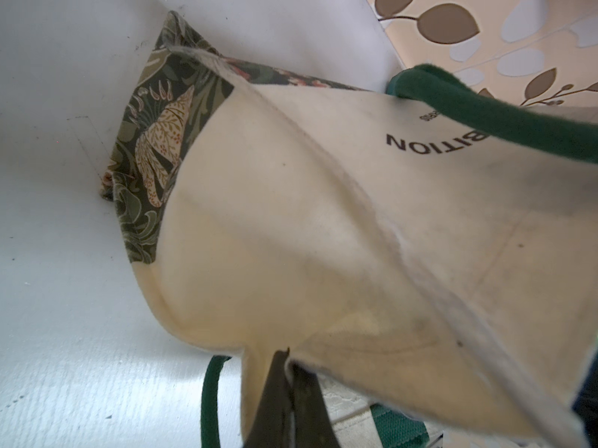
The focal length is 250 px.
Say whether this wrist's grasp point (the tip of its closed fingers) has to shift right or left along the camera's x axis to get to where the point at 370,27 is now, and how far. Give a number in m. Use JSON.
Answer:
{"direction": "right", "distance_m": 0.123}

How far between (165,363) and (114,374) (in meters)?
0.03

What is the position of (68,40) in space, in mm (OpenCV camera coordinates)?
(-152, -113, 161)

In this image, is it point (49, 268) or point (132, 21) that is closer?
point (49, 268)

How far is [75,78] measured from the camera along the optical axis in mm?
163

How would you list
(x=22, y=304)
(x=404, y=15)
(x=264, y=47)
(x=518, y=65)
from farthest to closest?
(x=518, y=65) → (x=404, y=15) → (x=264, y=47) → (x=22, y=304)

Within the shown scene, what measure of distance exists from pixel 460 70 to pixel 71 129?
2.234ft

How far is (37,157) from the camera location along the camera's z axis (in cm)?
15.0

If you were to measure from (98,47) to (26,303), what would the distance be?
16.5 centimetres

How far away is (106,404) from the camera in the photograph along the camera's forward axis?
173mm

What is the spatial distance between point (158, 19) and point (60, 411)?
0.27 m

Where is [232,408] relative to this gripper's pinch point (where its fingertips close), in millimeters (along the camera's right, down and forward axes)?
(-62, 118, 147)

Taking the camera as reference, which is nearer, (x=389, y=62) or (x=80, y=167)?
(x=80, y=167)

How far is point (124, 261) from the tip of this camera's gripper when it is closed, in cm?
15.5

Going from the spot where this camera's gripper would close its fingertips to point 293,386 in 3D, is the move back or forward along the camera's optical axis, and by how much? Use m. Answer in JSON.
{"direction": "back", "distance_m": 0.019}

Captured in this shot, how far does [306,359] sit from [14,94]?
0.21m

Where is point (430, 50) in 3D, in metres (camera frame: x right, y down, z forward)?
(0.270, -0.334, 0.520)

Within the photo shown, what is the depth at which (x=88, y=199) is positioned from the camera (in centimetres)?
16.7

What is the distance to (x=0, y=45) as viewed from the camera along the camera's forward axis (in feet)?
0.46

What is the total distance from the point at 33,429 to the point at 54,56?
21.8 cm

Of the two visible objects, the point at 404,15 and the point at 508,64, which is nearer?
the point at 404,15

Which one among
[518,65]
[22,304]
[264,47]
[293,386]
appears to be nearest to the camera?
[293,386]

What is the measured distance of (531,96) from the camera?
58.0cm

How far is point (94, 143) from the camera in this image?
0.17 meters

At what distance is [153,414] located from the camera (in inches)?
7.60

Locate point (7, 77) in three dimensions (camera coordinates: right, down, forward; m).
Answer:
(-0.171, -0.081, 0.142)

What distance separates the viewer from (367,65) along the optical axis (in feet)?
1.39
